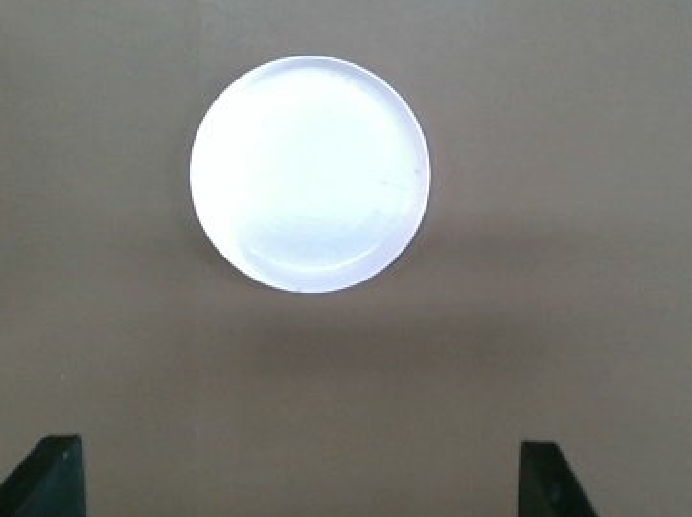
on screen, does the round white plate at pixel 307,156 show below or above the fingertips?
Above.
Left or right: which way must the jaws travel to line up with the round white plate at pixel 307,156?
Left.
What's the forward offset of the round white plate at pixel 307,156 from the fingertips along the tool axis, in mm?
431 millimeters.
